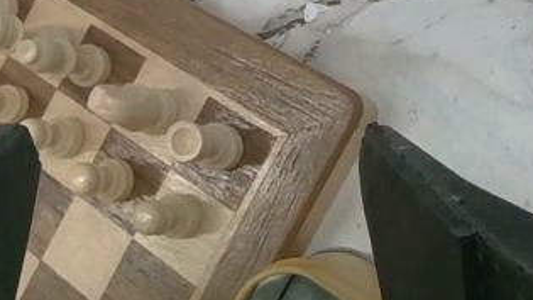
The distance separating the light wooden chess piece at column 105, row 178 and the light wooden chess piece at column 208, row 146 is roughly 0.05 m.
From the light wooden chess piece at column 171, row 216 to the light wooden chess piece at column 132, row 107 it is 0.04 m.
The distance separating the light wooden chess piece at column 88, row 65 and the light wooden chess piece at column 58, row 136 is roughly 0.03 m.
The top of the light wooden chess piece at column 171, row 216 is 0.05 m above the tabletop.
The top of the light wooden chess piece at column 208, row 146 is 0.06 m above the tabletop.
